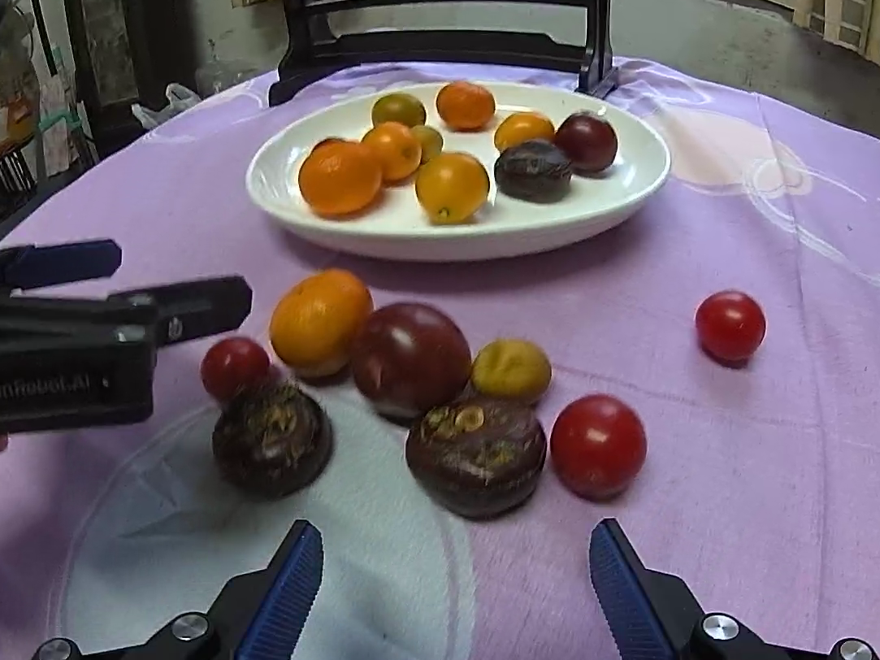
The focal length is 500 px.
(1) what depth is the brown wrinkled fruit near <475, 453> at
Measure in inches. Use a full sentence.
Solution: The distance between the lens and the brown wrinkled fruit near <475, 453> is 5.6 in.
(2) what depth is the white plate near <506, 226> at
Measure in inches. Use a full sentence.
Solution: The distance between the lens and the white plate near <506, 226> is 7.5 in.
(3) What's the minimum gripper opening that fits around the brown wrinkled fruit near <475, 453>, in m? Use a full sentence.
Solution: Side to side, the width of the brown wrinkled fruit near <475, 453> is about 0.041 m.
